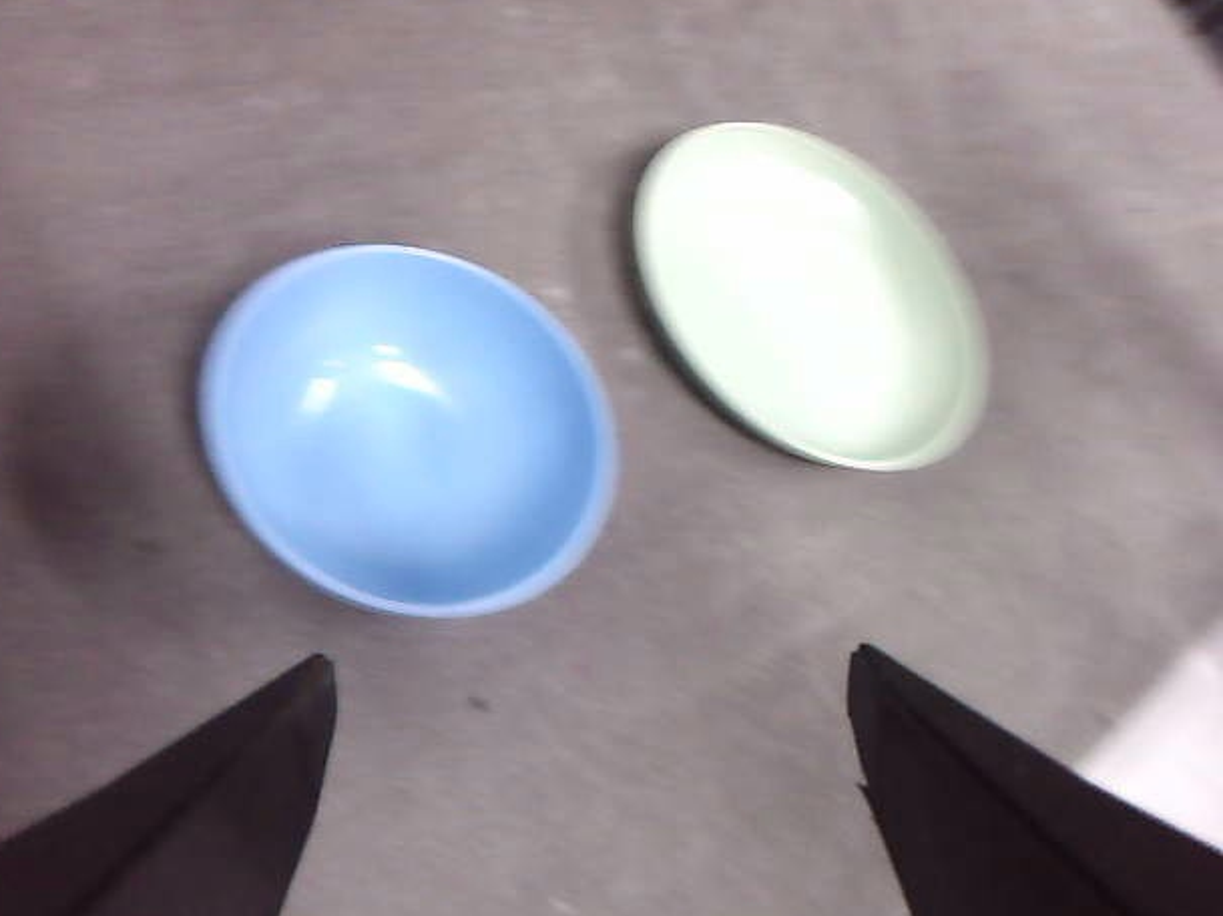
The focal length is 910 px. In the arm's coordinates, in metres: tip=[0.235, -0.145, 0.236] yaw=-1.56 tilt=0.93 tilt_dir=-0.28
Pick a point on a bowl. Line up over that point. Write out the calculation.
Bowl: at (408, 430)
Spot straight below the gripper: (362, 854)
Error right in the picture ≈ -0.003 m
Error up in the picture ≈ 0.151 m
Picture right, in the arm's axes = (cos(yaw), sin(yaw)) = (cos(-1.56), sin(-1.56)) = (0.011, -1.000)
Picture up, in the arm's axes = (-sin(yaw), cos(yaw)) = (1.000, 0.011)
Move = error right × picture right + error up × picture up = -0.003 × (0.011, -1.000) + 0.151 × (1.000, 0.011) = (0.151, 0.005) m
New position = tip + move = (0.235, -0.145) + (0.151, 0.005) = (0.386, -0.140) m
Length of the move = √(0.151² + 0.005²) = 0.151 m
Already lined up (within 0.02 m)? 0.151 ≥ 0.02, so no
